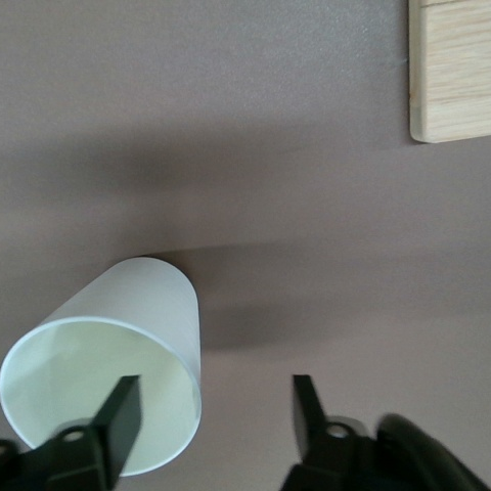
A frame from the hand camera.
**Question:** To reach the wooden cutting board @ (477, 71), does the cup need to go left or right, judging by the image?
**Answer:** right

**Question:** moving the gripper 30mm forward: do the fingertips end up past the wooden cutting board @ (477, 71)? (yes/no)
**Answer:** yes

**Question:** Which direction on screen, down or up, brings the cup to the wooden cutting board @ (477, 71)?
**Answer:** up

